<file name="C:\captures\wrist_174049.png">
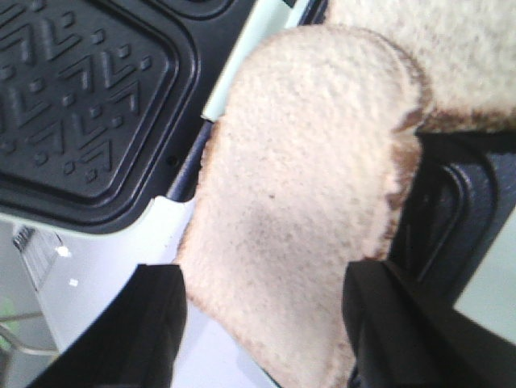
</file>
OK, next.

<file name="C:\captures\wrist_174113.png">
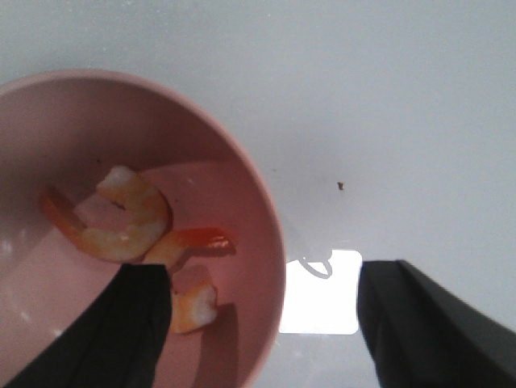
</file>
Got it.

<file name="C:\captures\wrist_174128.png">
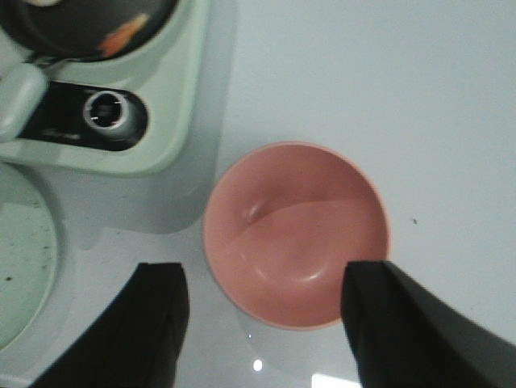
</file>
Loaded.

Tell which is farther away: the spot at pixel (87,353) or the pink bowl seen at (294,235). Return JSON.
{"value": "pink bowl seen at (294,235)"}
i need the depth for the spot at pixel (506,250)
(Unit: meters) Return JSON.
{"value_m": 0.329}
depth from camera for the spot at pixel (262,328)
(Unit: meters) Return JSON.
{"value_m": 0.330}
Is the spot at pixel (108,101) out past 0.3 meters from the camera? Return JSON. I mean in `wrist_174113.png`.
{"value": false}
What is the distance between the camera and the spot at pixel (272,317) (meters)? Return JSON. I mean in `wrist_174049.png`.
{"value_m": 0.163}
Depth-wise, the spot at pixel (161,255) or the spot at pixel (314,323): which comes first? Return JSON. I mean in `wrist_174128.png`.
{"value": "spot at pixel (314,323)"}
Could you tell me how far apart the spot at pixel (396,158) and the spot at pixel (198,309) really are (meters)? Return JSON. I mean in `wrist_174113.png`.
{"value_m": 0.117}
